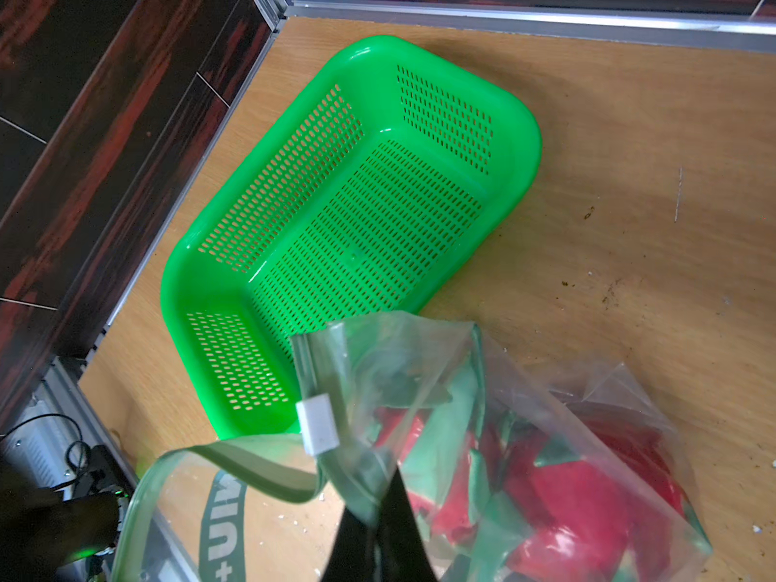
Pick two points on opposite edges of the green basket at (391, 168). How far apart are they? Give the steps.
Real size ≈ 37.0 cm
Edge pixels: (195, 386), (474, 75)
Size in pixels = √((474 − 195)² + (386 − 75)²) = 418 px
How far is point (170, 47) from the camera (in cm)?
54.0
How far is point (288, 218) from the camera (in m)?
0.43
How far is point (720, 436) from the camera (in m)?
0.24
